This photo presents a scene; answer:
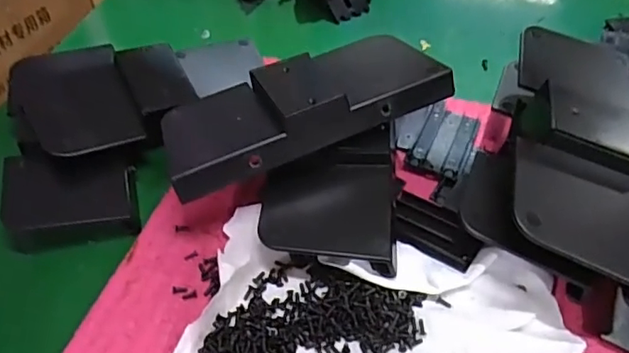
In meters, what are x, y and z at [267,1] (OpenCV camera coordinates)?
(-0.040, -0.152, 0.487)

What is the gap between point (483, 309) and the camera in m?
0.291

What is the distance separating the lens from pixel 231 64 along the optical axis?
0.400 m

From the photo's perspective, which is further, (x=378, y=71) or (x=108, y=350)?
(x=378, y=71)

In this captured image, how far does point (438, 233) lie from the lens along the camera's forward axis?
319 millimetres

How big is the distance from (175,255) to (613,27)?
0.379 meters

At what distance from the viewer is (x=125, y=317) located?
29.5 cm

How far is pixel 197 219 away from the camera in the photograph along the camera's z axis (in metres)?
0.332

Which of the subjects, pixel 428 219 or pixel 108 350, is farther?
pixel 428 219

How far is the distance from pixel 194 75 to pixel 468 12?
0.242 metres

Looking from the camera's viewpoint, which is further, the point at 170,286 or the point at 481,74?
the point at 481,74

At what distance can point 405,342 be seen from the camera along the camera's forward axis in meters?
0.280

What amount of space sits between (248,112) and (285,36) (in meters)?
0.152

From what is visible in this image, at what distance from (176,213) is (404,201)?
0.136 m

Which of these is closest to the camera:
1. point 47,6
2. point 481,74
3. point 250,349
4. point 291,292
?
point 250,349

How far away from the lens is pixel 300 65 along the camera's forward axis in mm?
335

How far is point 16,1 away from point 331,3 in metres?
1.177

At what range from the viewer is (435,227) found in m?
0.322

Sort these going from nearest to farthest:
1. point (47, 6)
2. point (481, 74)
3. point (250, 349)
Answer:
point (250, 349) < point (481, 74) < point (47, 6)

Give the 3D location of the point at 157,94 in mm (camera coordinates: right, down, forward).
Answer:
(-99, -52, 358)

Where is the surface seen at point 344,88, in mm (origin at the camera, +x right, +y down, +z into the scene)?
(16, -48, 307)

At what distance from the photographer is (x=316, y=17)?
467 mm

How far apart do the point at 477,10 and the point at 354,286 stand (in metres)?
0.296
